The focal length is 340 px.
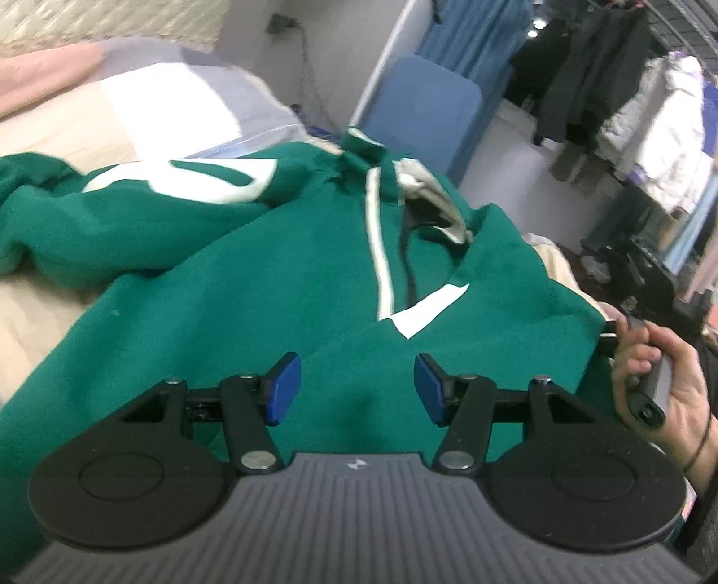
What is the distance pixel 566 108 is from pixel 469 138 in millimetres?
877

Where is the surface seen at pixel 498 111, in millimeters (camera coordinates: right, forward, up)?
(859, 1735, 1046)

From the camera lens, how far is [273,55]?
1071 millimetres

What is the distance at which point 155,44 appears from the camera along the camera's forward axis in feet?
1.12

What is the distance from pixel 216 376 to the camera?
163mm

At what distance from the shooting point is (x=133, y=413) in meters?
0.07

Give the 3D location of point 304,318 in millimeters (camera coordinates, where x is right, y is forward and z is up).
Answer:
(-37, 231, -25)

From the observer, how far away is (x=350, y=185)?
0.48 metres

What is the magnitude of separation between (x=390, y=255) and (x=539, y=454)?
13.02 inches

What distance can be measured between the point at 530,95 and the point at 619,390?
1690mm

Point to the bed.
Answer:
(59,130)

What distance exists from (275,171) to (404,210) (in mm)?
246

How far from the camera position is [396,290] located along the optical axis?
1.094ft

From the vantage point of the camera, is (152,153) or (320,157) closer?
(152,153)

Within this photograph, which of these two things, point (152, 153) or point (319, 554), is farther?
point (152, 153)

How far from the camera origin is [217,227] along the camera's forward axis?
0.21 metres

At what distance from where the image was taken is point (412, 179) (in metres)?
0.53

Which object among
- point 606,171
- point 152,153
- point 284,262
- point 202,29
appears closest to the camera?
point 284,262
